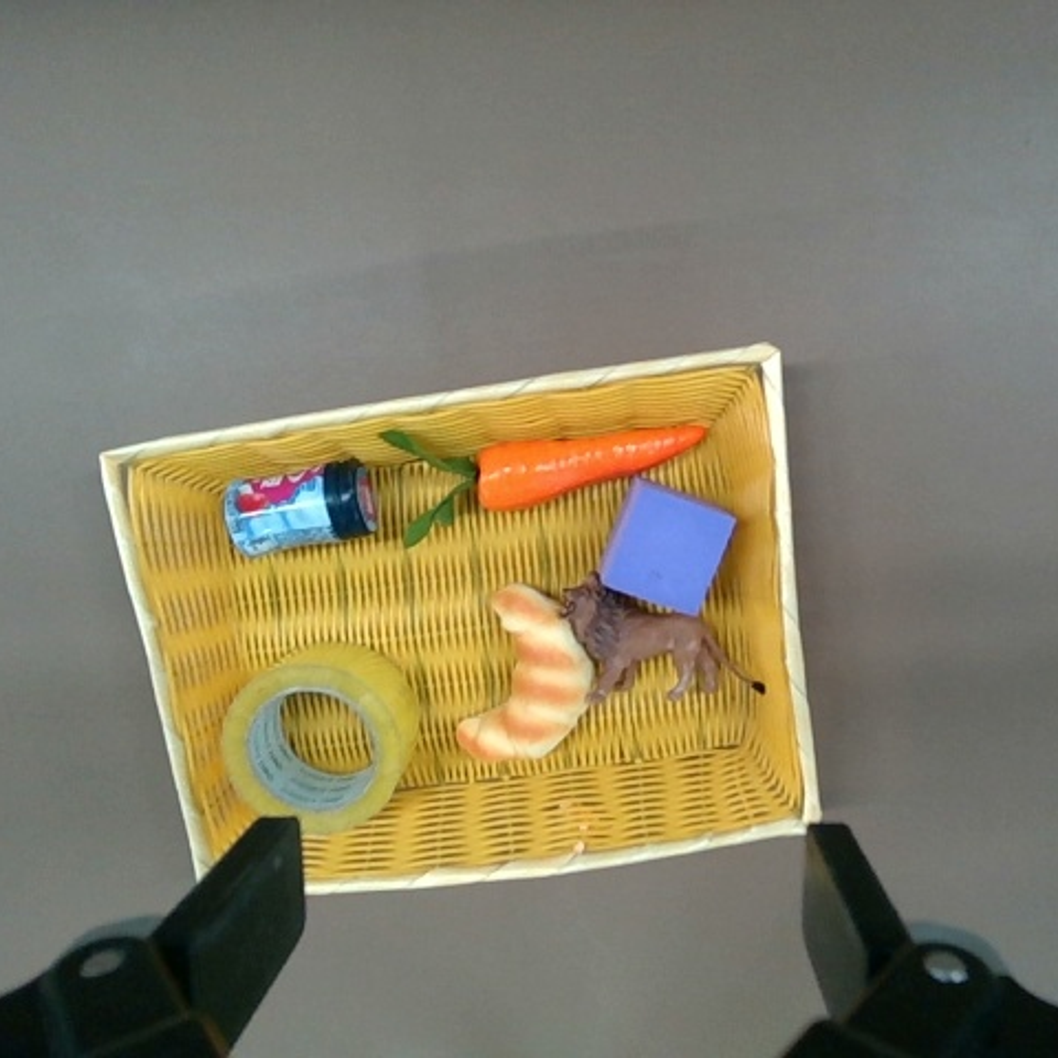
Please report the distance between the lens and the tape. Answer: 0.535 metres
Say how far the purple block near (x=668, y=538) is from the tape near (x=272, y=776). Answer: 0.293 metres
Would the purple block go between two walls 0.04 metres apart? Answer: no
